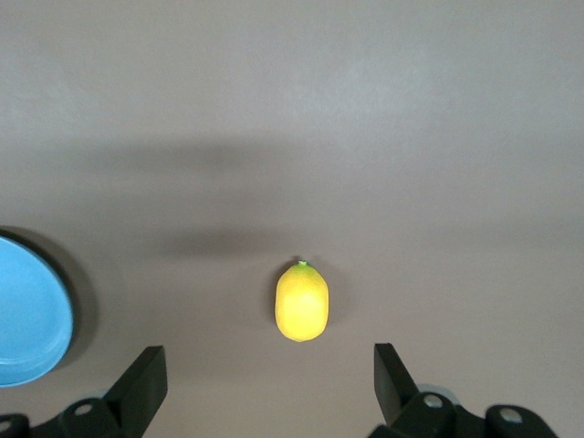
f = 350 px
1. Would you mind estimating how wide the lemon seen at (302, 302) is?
2.3 in
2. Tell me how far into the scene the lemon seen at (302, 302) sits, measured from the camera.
14.5 in
